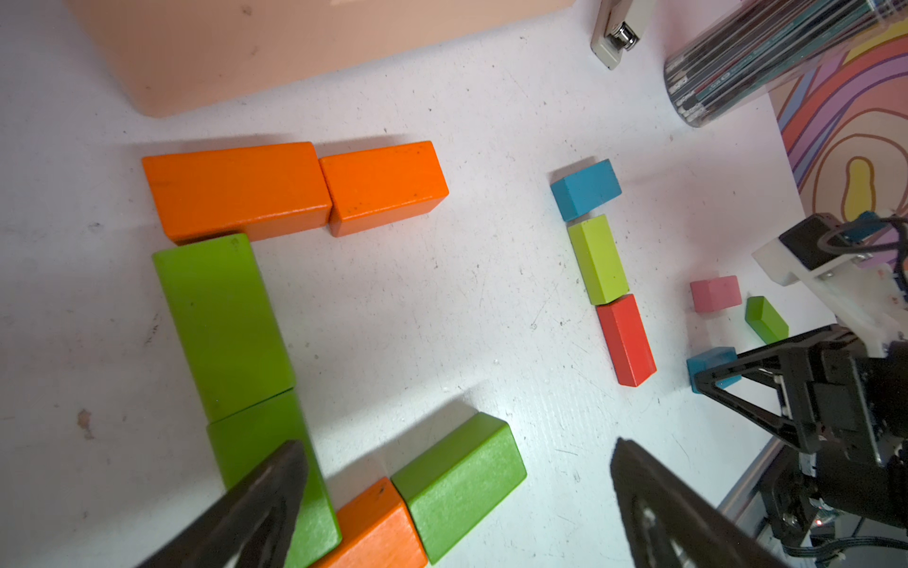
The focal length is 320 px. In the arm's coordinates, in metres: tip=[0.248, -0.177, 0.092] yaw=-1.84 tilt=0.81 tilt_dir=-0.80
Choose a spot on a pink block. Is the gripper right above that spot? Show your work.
Pink block: pixel (717, 294)
Spot straight below the gripper: (384, 414)
Offset right in the image ~ 0.310 m
Offset up in the image ~ 0.075 m
Image right, in the arm's axes = (cos(yaw), sin(yaw)) = (cos(-1.84), sin(-1.84)) = (-0.266, -0.964)
Image up, in the arm's axes = (-sin(yaw), cos(yaw)) = (0.964, -0.266)
Move = offset right * image right + offset up * image up = 0.310 * (-0.266, -0.964) + 0.075 * (0.964, -0.266) = (-0.010, -0.319) m
New position = tip + move = (0.248, -0.177) + (-0.010, -0.319) = (0.238, -0.496) m
Length of the move = sqrt((-0.010)**2 + (-0.319)**2) = 0.319 m
Lined up (within 0.02 m)? 0.319 >= 0.02, so no
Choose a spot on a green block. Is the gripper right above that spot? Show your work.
Green block: pixel (458, 480)
Spot straight below the gripper: (384, 414)
Offset right in the image ~ 0.028 m
Offset up in the image ~ -0.026 m
Image right, in the arm's axes = (cos(yaw), sin(yaw)) = (cos(-1.84), sin(-1.84)) = (-0.266, -0.964)
Image up, in the arm's axes = (-sin(yaw), cos(yaw)) = (0.964, -0.266)
Move = offset right * image right + offset up * image up = 0.028 * (-0.266, -0.964) + (-0.026) * (0.964, -0.266) = (-0.033, -0.020) m
New position = tip + move = (0.248, -0.177) + (-0.033, -0.020) = (0.215, -0.197) m
Length of the move = sqrt((-0.033)**2 + (-0.020)**2) = 0.039 m
Lined up (within 0.02 m)? 0.039 >= 0.02, so no
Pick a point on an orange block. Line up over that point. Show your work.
Orange block: pixel (257, 192)
Spot straight below the gripper: (384, 414)
Offset right in the image ~ -0.063 m
Offset up in the image ~ 0.088 m
Image right, in the arm's axes = (cos(yaw), sin(yaw)) = (cos(-1.84), sin(-1.84)) = (-0.266, -0.964)
Image up, in the arm's axes = (-sin(yaw), cos(yaw)) = (0.964, -0.266)
Move = offset right * image right + offset up * image up = -0.063 * (-0.266, -0.964) + 0.088 * (0.964, -0.266) = (0.102, 0.037) m
New position = tip + move = (0.248, -0.177) + (0.102, 0.037) = (0.350, -0.140) m
Length of the move = sqrt(0.102**2 + 0.037**2) = 0.109 m
Lined up already (within 0.02 m)? 0.109 >= 0.02, so no
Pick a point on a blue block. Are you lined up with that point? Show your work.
Blue block: pixel (588, 188)
Spot straight below the gripper: (384, 414)
Offset right in the image ~ 0.142 m
Offset up in the image ~ 0.139 m
Image right, in the arm's axes = (cos(yaw), sin(yaw)) = (cos(-1.84), sin(-1.84)) = (-0.266, -0.964)
Image up, in the arm's axes = (-sin(yaw), cos(yaw)) = (0.964, -0.266)
Move = offset right * image right + offset up * image up = 0.142 * (-0.266, -0.964) + 0.139 * (0.964, -0.266) = (0.096, -0.174) m
New position = tip + move = (0.248, -0.177) + (0.096, -0.174) = (0.344, -0.351) m
Length of the move = sqrt(0.096**2 + (-0.174)**2) = 0.199 m
Lined up (within 0.02 m)? 0.199 >= 0.02, so no
